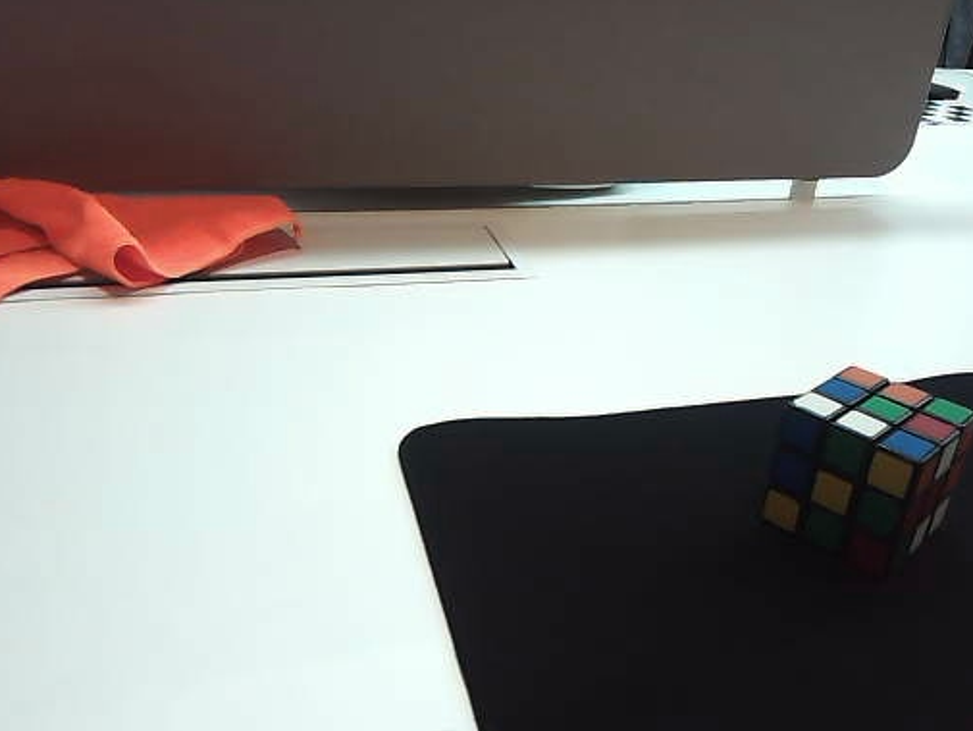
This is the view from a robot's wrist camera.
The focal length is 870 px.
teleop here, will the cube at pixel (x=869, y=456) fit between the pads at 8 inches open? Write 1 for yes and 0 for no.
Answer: 1
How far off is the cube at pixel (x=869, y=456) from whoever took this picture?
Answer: 334 millimetres or so.
